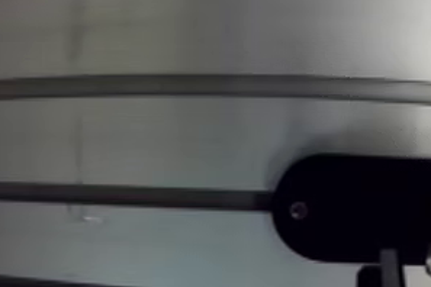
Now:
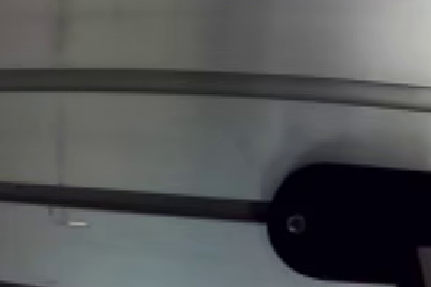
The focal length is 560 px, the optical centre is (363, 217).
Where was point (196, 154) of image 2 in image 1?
[204, 150]
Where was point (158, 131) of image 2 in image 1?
[169, 130]
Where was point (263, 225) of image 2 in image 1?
[268, 213]
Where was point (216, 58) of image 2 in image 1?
[221, 62]
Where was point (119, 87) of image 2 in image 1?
[132, 91]
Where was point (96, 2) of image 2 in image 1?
[108, 13]
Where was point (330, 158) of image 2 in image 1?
[327, 149]
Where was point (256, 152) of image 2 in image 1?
[259, 146]
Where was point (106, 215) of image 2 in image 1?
[122, 209]
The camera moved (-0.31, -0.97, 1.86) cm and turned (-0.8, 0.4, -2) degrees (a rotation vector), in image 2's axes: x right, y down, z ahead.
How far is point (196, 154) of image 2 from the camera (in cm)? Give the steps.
In image 1: (204, 150)
Lens distortion: too large to triangulate
Estimated depth: about 21.1 cm
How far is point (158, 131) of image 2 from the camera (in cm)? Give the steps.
In image 1: (169, 130)
Lens distortion: too large to triangulate
Estimated depth: about 20.7 cm
